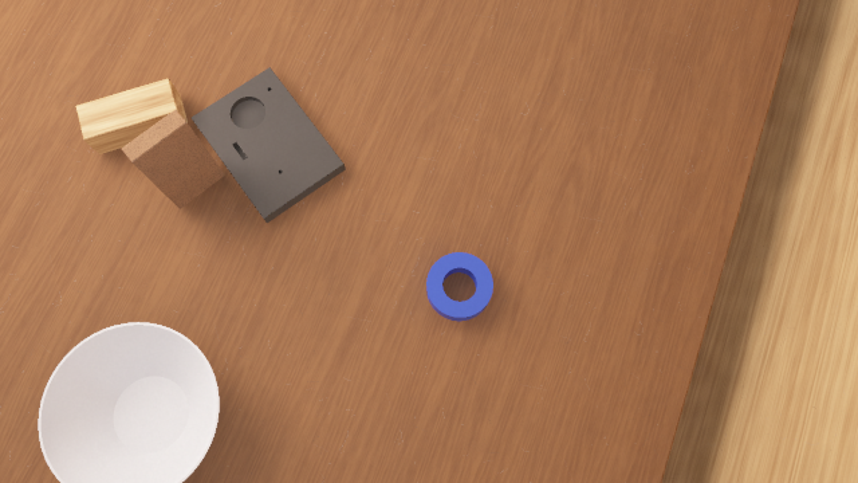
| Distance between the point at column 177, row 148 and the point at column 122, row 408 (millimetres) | 238 |
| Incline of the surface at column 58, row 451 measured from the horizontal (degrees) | 61 |
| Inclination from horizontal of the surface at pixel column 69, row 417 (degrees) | 52 |
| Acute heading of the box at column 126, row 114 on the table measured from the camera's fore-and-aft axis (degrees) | 70 |
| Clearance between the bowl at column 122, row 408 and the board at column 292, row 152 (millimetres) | 135 |
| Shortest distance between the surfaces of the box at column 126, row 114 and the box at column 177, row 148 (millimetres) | 49 |
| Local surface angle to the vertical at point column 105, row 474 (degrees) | 40 |
